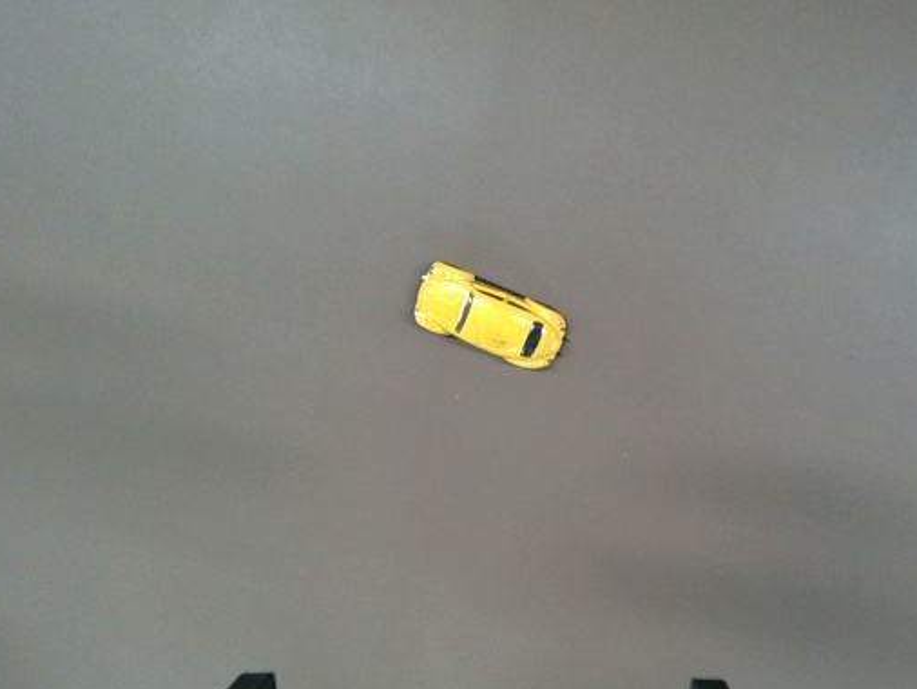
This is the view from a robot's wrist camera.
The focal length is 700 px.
[request] What's the minimum gripper opening that fits around the yellow beetle car located at 464,307? A rough figure will do.
[reply] 43 millimeters
[request] Give me a length estimate for the yellow beetle car located at 464,307. A rough figure will do.
[reply] 106 millimeters
[request] Give me the depth of the yellow beetle car located at 464,307. A rough figure will do.
[reply] 480 millimeters
